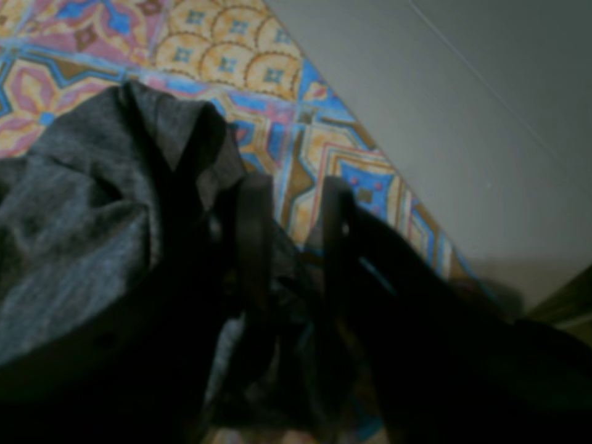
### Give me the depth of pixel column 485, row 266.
16.5 cm

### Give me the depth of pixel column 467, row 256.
16.6 cm

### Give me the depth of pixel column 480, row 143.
18.5 cm

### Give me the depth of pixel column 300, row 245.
16.5 cm

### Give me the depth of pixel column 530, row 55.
20.4 cm

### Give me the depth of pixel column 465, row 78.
19.7 cm

